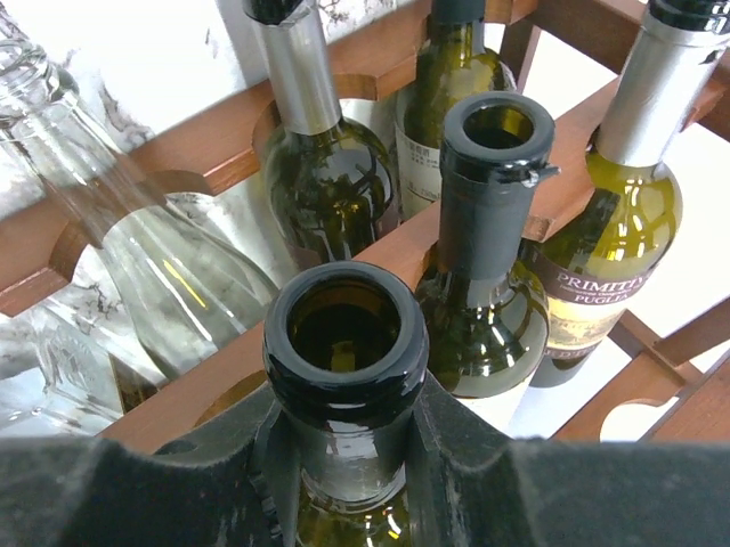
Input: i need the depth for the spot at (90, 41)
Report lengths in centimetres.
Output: approximately 16.7 centimetres
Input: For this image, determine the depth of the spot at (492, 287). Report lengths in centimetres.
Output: approximately 16.8 centimetres
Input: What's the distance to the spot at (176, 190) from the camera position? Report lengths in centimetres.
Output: approximately 21.0 centimetres
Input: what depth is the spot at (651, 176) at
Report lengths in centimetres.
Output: approximately 19.7 centimetres
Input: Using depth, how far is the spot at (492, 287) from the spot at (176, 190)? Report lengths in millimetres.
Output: approximately 150 millimetres
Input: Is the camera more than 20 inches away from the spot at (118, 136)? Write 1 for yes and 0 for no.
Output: 0
